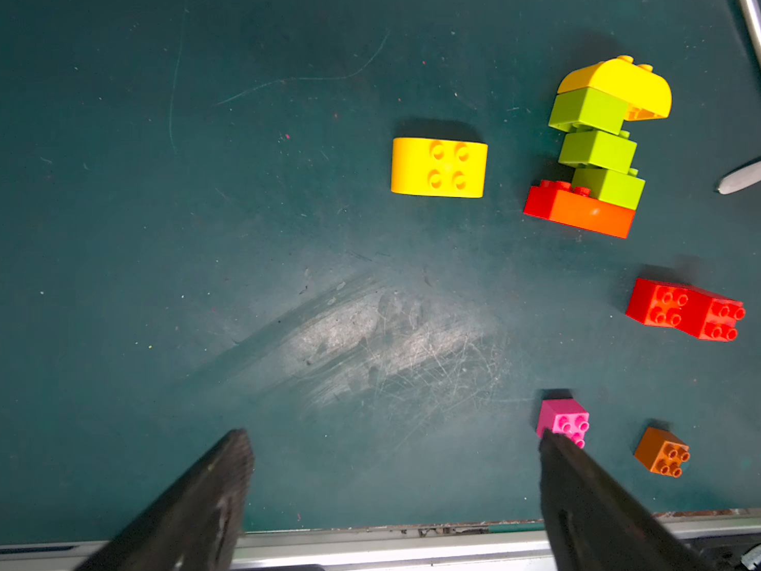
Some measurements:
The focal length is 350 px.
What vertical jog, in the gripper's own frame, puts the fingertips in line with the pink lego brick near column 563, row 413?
0.146 m down
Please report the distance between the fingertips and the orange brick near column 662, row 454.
About 0.352 m
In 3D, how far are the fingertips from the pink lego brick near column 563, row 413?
About 0.242 m
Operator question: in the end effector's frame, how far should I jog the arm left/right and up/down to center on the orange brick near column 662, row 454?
0.245 m right, then 0.208 m down
